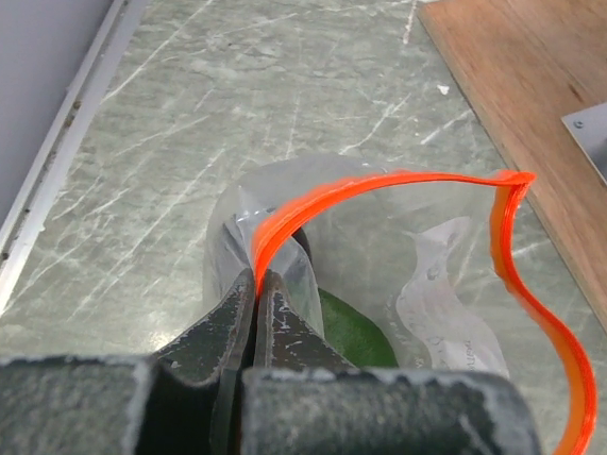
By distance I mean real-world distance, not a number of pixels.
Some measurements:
Distance from pixel (38, 175) to pixel (190, 201)?
Answer:
About 16 centimeters.
Distance from pixel (294, 61) to pixel (185, 216)?
Answer:
About 20 centimeters.
Distance from pixel (343, 128) to pixel (64, 69)?
Answer:
About 29 centimeters.
What's the camera depth reading for pixel (38, 175)?
Answer:
About 42 centimeters.
Camera distance of pixel (563, 212)?
Answer:
About 40 centimeters.
distance from camera to pixel (294, 61)?
Answer:
About 46 centimeters.
What's the distance to pixel (185, 216) from the camera position?
Answer:
About 40 centimeters.
